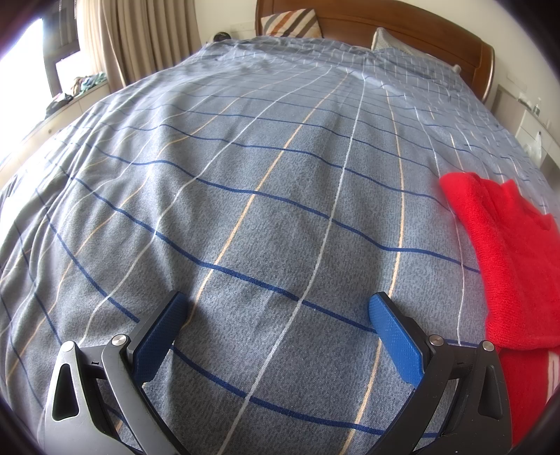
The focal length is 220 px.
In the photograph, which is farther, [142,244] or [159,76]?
[159,76]

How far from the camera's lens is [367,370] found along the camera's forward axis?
0.069 meters

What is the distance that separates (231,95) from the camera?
0.247 meters

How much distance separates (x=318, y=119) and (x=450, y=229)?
6.41 inches

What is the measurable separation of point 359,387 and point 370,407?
0.036 feet

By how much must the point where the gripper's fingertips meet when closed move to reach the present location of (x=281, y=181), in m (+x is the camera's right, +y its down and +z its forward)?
(0.003, -0.067, 0.006)

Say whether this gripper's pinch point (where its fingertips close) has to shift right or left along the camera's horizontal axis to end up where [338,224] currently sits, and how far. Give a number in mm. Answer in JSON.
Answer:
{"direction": "right", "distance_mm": 34}

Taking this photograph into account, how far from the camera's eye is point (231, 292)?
9.1cm

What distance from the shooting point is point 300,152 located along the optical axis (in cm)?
15.8

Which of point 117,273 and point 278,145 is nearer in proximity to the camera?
point 117,273

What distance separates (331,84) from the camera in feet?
1.073

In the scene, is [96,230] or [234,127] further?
[234,127]

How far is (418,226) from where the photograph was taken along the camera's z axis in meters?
0.116

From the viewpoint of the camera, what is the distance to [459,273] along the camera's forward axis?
94 millimetres

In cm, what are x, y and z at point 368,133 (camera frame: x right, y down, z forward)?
(9.1, -9.9, 18.8)

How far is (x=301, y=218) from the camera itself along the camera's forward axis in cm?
11.8

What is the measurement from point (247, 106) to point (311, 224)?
7.22 inches

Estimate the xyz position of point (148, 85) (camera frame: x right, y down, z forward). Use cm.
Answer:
(-32.5, -37.0, 37.7)

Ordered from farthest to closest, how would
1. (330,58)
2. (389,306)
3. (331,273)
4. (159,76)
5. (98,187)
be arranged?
(330,58) → (159,76) → (98,187) → (331,273) → (389,306)

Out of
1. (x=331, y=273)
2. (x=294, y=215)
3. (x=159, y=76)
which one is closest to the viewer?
(x=331, y=273)

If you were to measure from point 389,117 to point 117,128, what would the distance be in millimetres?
372

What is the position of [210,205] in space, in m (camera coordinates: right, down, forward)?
(-0.040, -0.016, 0.124)

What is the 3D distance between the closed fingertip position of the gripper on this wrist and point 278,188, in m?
0.062

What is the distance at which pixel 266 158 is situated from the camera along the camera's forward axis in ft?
0.503

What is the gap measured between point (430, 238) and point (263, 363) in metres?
0.118

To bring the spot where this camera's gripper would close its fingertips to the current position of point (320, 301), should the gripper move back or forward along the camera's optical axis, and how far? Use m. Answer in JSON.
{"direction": "back", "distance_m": 0.041}

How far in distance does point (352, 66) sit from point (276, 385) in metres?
0.913
